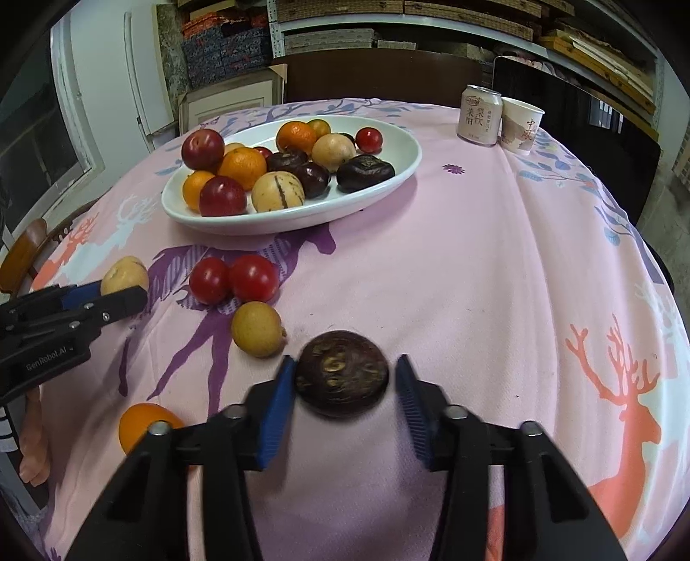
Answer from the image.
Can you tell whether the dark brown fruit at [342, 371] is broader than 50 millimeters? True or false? False
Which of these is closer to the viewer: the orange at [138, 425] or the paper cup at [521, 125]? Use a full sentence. Looking at the orange at [138, 425] and the paper cup at [521, 125], the camera sits closer to the orange.
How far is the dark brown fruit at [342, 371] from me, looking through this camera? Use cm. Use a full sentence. The dark brown fruit at [342, 371] is at a depth of 10.3 centimeters.
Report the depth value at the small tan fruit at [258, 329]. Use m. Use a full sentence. From the lens, the small tan fruit at [258, 329] is about 0.121 meters away.
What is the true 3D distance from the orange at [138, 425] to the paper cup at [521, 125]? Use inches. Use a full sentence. Measured in 3D, the distance from the orange at [138, 425] to the paper cup at [521, 125] is 19.8 inches.
